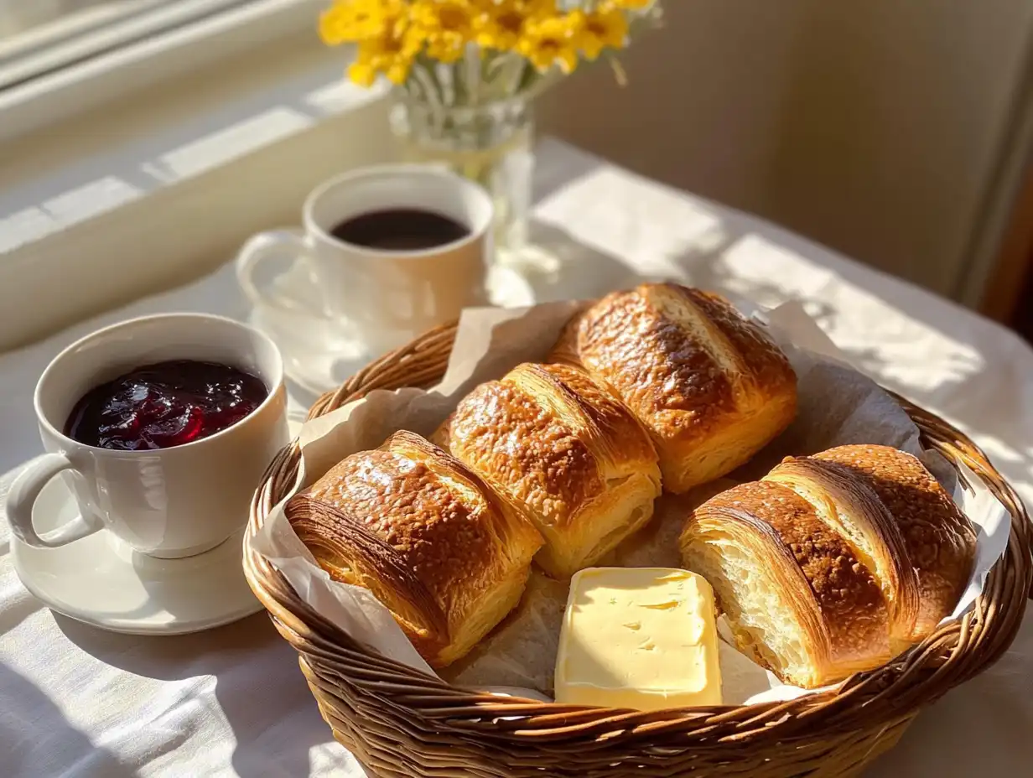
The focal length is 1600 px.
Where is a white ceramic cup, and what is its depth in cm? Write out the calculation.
Position in the image: (160, 476)
Opposite edges: (16, 534), (280, 359)
Size in pixels = sqrt((280 - 16)^2 + (534 - 359)^2) = 317 px
True size: about 11.9 cm
Depth = focal length * true size / size in pixels = 1600 * 11.9 / 317 = 60.1 cm
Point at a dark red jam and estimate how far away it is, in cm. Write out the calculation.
Position in the image: (164, 405)
Opposite edges: (65, 423), (263, 386)
Size in pixels = sqrt((263 - 65)^2 + (423 - 386)^2) = 201 px
True size: about 7.6 cm
Depth = focal length * true size / size in pixels = 1600 * 7.6 / 201 = 60.5 cm
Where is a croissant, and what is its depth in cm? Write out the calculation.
Position in the image: (832, 561)
Opposite edges: (691, 569), (974, 538)
Size in pixels = sqrt((974 - 691)^2 + (569 - 538)^2) = 285 px
True size: about 10.1 cm
Depth = focal length * true size / size in pixels = 1600 * 10.1 / 285 = 56.7 cm
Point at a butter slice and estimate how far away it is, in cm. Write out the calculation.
Position in the image: (637, 640)
Opposite edges: (561, 638), (716, 641)
Size in pixels = sqrt((716 - 561)^2 + (641 - 638)^2) = 155 px
True size: about 5.4 cm
Depth = focal length * true size / size in pixels = 1600 * 5.4 / 155 = 55.7 cm
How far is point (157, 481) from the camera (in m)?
0.582
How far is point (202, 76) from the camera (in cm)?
84.2
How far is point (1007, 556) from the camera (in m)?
0.559
